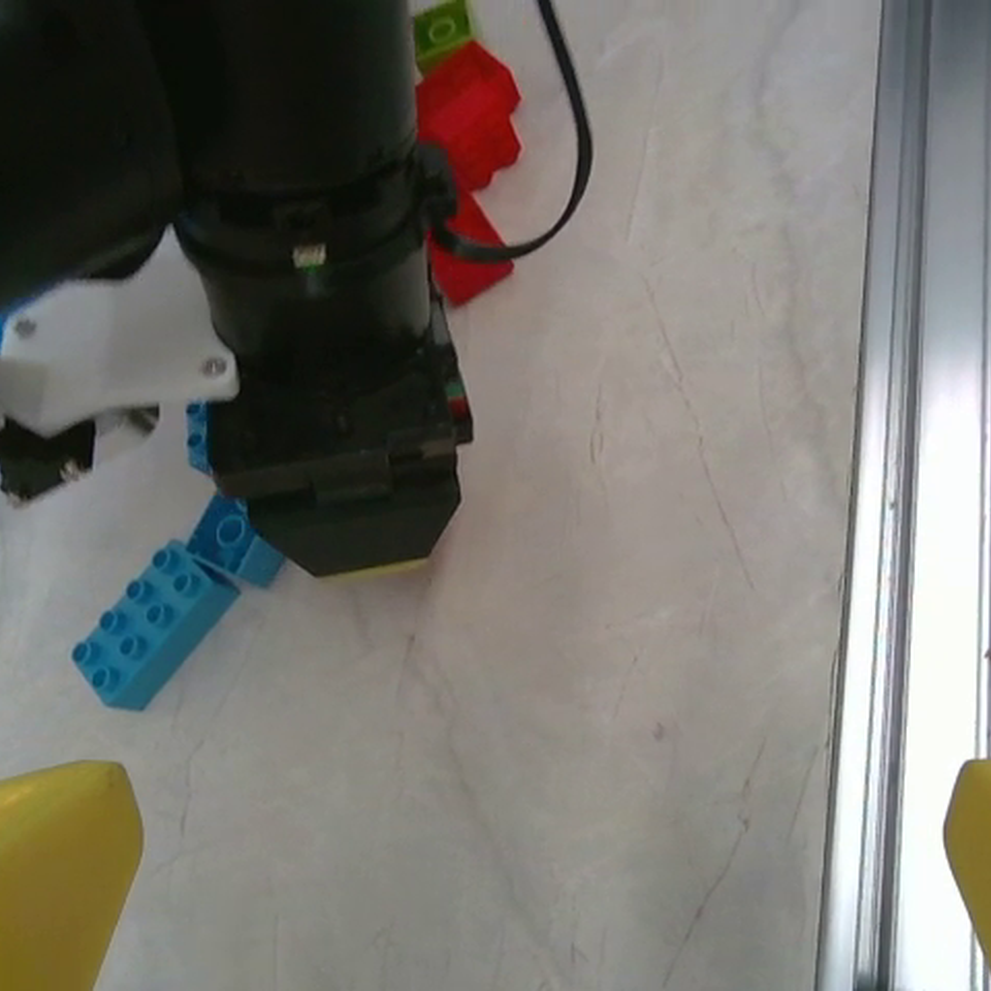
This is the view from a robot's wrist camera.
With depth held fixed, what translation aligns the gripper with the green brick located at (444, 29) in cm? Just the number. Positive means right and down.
(-4.3, -10.5)

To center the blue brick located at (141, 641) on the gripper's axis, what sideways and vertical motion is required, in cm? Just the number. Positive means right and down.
(-15.4, 11.6)

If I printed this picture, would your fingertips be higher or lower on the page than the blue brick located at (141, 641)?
lower

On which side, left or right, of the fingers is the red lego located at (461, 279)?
left

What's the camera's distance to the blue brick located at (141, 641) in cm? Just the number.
31.5

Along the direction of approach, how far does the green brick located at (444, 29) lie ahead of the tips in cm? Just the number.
37.9

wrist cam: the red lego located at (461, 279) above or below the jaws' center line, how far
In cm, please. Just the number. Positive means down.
-0.6

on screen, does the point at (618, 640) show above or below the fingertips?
above

